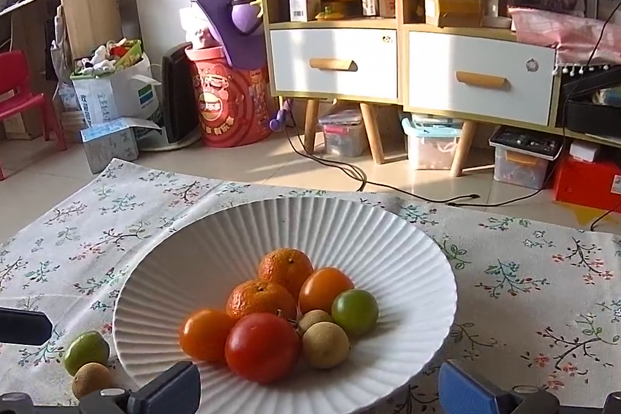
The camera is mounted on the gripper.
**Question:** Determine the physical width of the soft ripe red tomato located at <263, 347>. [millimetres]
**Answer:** 38 millimetres

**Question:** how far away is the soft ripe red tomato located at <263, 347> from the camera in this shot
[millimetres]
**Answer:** 224 millimetres

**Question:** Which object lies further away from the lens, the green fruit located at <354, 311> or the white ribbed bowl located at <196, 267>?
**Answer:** the white ribbed bowl

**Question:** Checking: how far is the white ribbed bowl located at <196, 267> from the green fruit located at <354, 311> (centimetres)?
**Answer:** 12.3 centimetres

